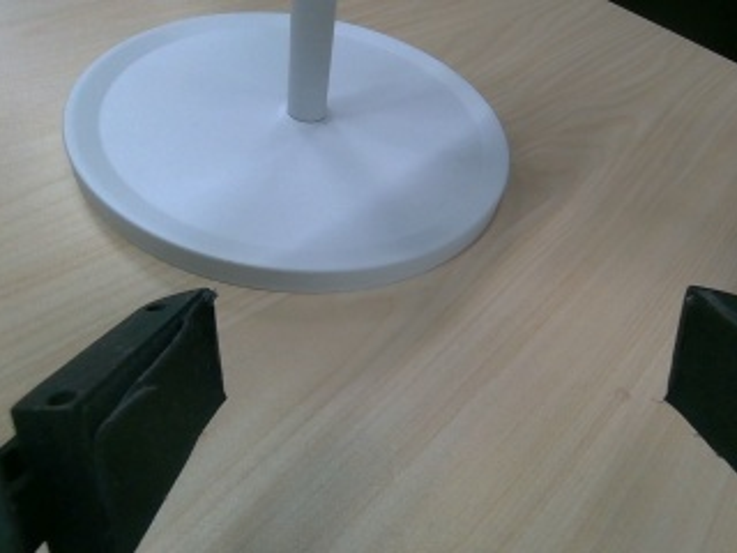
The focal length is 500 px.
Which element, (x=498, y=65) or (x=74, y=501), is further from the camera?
(x=498, y=65)

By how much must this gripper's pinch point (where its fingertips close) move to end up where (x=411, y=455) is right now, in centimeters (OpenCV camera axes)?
(-0.2, 4.9, 4.5)

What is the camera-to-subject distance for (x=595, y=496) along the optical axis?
0.515 ft

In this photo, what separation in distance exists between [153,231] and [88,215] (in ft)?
0.117

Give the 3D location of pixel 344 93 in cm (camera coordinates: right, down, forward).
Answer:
(-1.2, -9.7, 26.6)

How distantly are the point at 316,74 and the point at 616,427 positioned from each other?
19.2 cm

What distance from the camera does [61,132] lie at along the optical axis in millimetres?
232

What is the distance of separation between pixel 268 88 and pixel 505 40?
0.202 metres

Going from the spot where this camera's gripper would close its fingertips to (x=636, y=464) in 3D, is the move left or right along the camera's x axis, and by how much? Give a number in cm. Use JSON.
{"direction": "right", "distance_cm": 7.6}

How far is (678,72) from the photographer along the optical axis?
38.0cm

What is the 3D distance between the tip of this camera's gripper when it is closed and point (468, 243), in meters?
0.112

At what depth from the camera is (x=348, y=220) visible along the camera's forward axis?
20.7 centimetres

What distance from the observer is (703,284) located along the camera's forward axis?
0.751 ft

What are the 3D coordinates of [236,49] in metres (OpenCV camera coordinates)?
(-0.072, -0.125, 0.278)

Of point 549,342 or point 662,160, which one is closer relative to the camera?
point 549,342

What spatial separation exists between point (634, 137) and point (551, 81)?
0.068 metres

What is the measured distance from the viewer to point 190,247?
18.5cm

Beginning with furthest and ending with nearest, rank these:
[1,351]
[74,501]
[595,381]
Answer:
[595,381] → [1,351] → [74,501]

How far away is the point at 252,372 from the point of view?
16.9 centimetres

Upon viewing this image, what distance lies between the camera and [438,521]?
5.76 inches

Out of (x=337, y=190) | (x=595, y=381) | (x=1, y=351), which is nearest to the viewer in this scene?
(x=1, y=351)

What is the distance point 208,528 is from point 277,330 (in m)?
0.066

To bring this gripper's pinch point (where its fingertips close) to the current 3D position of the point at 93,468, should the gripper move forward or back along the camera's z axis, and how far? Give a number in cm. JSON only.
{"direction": "back", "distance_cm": 5.3}

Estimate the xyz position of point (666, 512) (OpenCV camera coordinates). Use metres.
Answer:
(0.097, 0.077, 0.157)

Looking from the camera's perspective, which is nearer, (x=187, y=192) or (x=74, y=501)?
(x=74, y=501)

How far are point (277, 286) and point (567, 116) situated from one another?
0.736ft

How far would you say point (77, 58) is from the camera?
271mm
